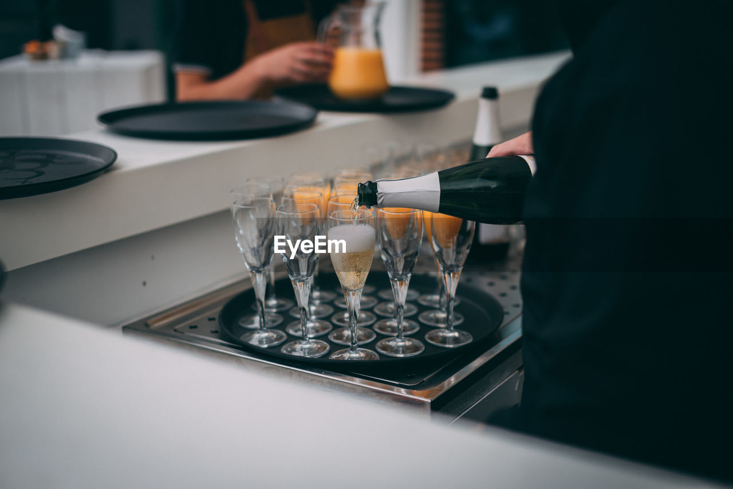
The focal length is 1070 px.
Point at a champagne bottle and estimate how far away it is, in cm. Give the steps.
Position in the image: (460, 190)
Edge pixels: (357, 198), (528, 183)
Span in the image = sqrt((528 - 357)^2 + (198 - 183)^2) = 172 px
Physical span: about 22.0 cm
Depth = focal length * physical span / span in the image = 1070 * 22.0 / 172 = 136.9 cm
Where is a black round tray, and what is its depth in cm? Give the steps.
Position in the image: (470, 308)
Edge pixels: (219, 324), (503, 317)
Span in the image = sqrt((503 - 219)^2 + (324 - 317)^2) = 284 px
Physical span: about 42.5 cm
Depth = focal length * physical span / span in the image = 1070 * 42.5 / 284 = 160.1 cm
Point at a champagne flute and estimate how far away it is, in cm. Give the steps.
Position in the image: (301, 269)
Edge pixels: (297, 203), (307, 356)
Span in the image = sqrt((307 - 297)^2 + (356 - 203)^2) = 153 px
Physical span: about 20.3 cm
Depth = focal length * physical span / span in the image = 1070 * 20.3 / 153 = 142.0 cm
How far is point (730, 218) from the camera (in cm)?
106.3
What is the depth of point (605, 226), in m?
1.055
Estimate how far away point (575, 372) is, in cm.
109.0
